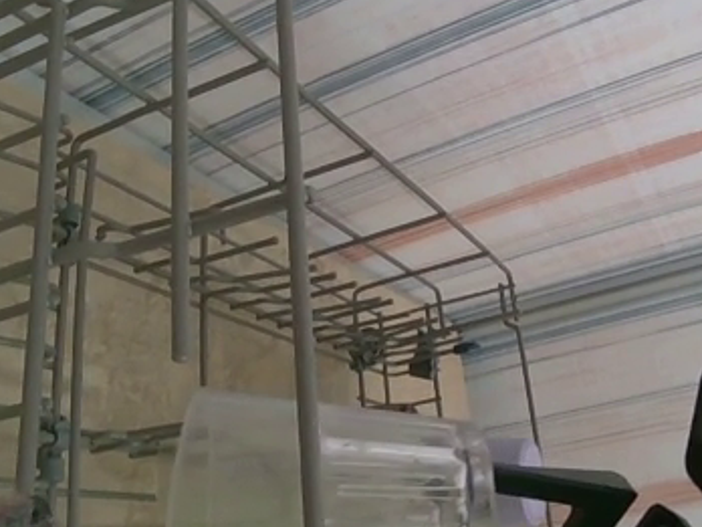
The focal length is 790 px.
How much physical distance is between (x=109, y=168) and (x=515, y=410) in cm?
66.2

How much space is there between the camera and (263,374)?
0.591 m

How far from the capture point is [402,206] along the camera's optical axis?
74.1 centimetres

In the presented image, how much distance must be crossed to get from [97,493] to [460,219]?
474 millimetres

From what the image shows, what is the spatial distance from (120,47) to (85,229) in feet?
0.443

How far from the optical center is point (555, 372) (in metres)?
1.000

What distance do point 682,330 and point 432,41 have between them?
1.943 ft

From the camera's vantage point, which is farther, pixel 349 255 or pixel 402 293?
pixel 402 293

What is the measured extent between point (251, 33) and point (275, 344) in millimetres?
238

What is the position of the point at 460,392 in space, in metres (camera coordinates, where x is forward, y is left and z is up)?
(0.964, -0.137, -0.159)

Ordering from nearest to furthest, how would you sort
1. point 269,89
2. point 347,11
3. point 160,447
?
point 160,447 → point 347,11 → point 269,89

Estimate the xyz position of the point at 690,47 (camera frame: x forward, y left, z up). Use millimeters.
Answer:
(552, -249, 158)

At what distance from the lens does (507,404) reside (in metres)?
1.020

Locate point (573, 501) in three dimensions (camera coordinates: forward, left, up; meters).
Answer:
(0.282, -0.082, -0.087)

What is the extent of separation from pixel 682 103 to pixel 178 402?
45.3 centimetres

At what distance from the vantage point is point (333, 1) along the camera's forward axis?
47.9 centimetres

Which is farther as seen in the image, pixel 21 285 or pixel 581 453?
pixel 581 453

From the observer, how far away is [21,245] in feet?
1.411

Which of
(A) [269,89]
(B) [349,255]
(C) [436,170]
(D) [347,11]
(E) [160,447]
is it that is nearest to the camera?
(E) [160,447]

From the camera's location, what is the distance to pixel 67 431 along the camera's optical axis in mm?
377

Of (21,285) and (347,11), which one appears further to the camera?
(347,11)

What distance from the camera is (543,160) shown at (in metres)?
0.687

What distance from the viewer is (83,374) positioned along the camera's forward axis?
0.448 meters
